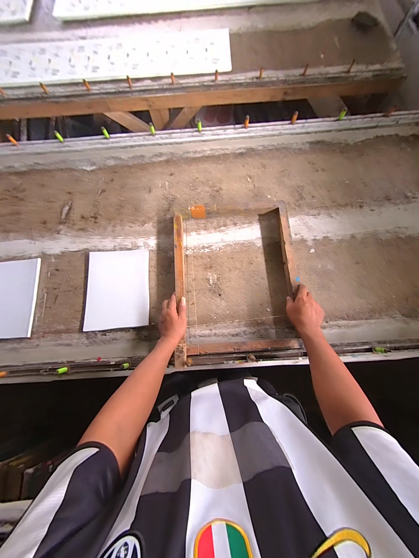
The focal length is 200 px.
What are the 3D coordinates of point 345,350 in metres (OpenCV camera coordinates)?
(0.405, 0.214, 0.605)

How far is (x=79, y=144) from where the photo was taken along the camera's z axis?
2.702 ft

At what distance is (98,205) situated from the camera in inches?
31.17

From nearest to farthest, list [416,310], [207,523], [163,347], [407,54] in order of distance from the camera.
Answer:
1. [207,523]
2. [163,347]
3. [416,310]
4. [407,54]

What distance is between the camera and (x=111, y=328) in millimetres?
668

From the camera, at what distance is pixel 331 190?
0.76 m

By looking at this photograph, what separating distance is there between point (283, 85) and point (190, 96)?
437 millimetres

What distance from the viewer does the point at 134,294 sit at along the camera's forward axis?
2.239 ft

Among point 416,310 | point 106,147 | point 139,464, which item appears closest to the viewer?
point 139,464

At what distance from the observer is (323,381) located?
45.2cm

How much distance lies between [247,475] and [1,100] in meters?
1.67

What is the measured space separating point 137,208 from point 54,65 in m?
0.93

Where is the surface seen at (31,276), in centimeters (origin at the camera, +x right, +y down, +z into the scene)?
(-62.3, -1.0, 71.2)

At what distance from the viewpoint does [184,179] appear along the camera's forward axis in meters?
0.81

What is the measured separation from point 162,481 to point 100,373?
0.44 meters

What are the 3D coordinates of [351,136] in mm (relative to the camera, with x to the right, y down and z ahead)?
(569, -569, 814)

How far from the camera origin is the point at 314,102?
49.61 inches

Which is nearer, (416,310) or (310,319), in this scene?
(310,319)

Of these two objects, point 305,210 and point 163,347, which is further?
point 305,210

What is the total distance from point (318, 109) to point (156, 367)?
1.72m

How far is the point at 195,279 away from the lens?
71.3 cm

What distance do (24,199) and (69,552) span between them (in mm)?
1021
